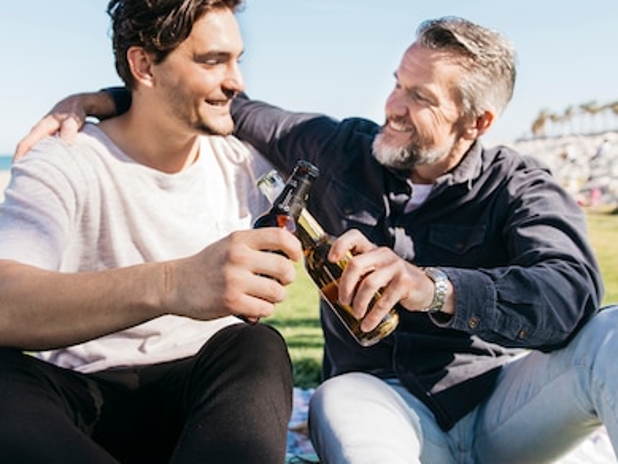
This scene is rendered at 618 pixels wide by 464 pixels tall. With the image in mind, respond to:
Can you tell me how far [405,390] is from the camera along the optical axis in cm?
314

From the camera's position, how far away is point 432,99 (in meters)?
3.47

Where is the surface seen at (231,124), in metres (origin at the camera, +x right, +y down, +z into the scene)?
(-0.32, -0.44, 3.24)

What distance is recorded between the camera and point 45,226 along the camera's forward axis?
2.63 m

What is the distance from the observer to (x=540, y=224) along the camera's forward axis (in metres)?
3.07

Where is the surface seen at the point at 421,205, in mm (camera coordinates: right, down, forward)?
(473, -111, 3370)

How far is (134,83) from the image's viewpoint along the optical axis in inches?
129

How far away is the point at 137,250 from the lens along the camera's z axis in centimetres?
296

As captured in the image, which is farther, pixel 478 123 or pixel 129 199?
pixel 478 123

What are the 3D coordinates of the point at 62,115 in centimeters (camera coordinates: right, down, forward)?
(-98, -47, 317)

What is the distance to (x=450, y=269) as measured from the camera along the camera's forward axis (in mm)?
2777

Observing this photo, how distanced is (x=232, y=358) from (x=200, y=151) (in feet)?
3.72

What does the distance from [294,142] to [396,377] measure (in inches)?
45.0

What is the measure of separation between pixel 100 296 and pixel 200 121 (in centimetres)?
102

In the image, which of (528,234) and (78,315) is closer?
(78,315)

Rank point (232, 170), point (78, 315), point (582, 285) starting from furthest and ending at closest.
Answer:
point (232, 170), point (582, 285), point (78, 315)

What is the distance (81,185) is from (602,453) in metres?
2.80

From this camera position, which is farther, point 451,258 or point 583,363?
point 451,258

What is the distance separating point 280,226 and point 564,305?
1058 millimetres

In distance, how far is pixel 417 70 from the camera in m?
3.54

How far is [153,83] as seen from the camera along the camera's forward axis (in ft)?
10.4

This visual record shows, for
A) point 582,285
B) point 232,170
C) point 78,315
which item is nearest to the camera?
point 78,315

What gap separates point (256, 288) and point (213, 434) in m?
0.41
